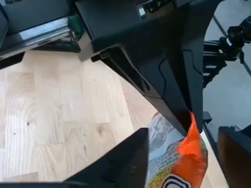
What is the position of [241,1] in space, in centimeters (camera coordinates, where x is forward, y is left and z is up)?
(335.4, -191.6, 153.7)

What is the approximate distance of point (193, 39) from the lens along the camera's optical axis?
11.1 cm

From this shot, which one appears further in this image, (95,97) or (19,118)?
(95,97)

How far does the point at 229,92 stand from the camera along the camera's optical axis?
198.0cm

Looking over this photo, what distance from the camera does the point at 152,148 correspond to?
13.4 cm

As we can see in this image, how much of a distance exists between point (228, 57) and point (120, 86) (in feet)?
1.468

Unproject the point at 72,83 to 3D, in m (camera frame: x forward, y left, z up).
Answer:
(0.512, 0.115, 0.022)

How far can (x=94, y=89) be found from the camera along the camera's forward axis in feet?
1.702

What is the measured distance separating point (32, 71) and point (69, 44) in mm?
107

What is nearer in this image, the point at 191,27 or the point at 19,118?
the point at 191,27

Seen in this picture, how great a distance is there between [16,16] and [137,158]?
73 millimetres

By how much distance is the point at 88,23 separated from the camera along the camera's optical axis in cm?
9.0

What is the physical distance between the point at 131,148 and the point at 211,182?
44.9 centimetres

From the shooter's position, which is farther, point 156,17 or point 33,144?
point 33,144

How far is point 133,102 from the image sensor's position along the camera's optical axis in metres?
0.526

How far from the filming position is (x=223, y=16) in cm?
283.1

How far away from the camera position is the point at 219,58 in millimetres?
729
